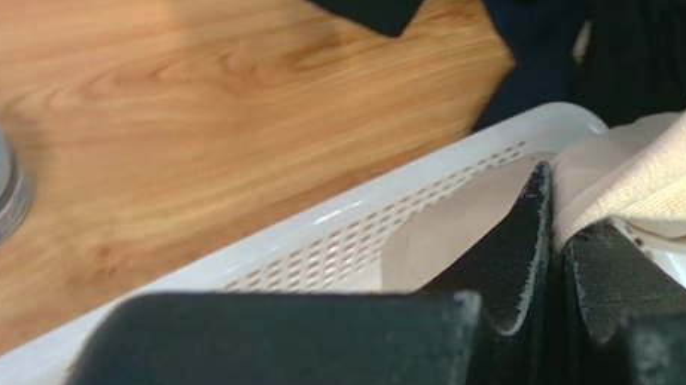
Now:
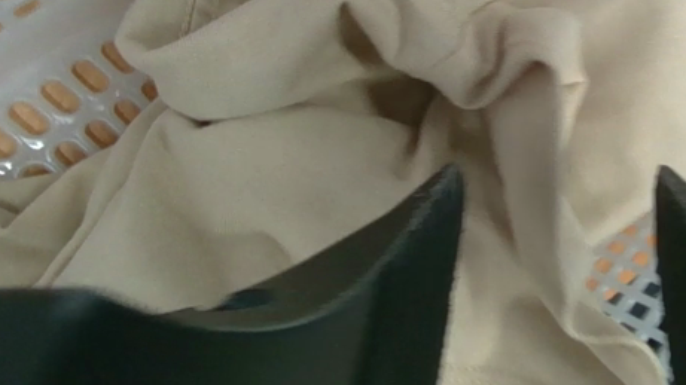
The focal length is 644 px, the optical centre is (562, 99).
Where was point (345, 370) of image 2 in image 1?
on the gripper
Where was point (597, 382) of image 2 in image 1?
out of view
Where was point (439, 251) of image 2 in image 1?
on the gripper
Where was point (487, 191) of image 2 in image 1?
out of view
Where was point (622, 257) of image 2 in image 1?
out of view
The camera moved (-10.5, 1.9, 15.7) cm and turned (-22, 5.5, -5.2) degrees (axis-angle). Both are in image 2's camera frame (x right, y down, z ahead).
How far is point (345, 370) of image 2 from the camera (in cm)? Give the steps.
Match in image 1: it moves with the camera, so can't triangulate
Depth by eye ≈ 6.7 cm
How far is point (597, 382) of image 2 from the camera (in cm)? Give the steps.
Match in image 1: out of view, so can't triangulate
Depth by eye ≈ 17.3 cm
